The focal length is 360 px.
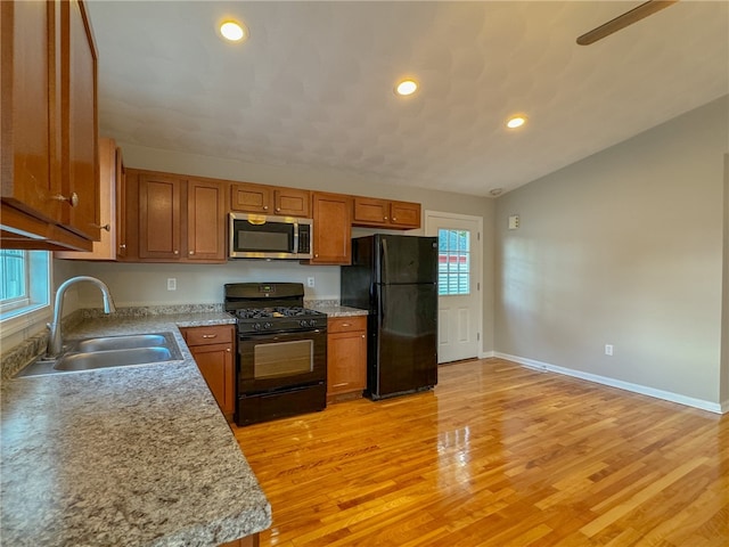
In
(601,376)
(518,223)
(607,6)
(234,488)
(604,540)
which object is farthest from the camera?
(518,223)

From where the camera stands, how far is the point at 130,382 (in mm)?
1300

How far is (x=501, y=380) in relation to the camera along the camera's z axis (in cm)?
423

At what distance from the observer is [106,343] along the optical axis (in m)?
2.11

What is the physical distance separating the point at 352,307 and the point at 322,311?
45 cm

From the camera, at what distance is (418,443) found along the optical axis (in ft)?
8.86

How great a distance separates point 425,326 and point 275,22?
113 inches

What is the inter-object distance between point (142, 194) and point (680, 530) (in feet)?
13.1

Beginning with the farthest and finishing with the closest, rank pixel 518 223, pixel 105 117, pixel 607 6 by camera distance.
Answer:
pixel 518 223 → pixel 105 117 → pixel 607 6

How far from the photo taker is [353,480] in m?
2.24

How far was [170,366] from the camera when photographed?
1.51 meters

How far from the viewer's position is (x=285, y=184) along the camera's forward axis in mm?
3787

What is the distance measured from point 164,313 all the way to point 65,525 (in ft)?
9.84

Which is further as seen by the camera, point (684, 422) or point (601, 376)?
point (601, 376)

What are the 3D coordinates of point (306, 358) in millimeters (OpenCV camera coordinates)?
(-510, 752, 3217)

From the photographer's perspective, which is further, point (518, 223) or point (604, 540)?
point (518, 223)

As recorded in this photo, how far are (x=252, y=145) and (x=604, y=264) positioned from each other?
155 inches

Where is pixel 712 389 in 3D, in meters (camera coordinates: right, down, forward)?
(3.20, 1.06, 3.34)

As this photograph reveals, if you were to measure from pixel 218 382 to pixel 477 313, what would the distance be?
11.8ft

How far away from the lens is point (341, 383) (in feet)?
11.4

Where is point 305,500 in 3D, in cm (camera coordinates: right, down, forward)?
(-33, 128, 204)

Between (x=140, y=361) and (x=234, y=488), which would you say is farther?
(x=140, y=361)

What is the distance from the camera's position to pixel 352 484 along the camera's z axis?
7.20ft
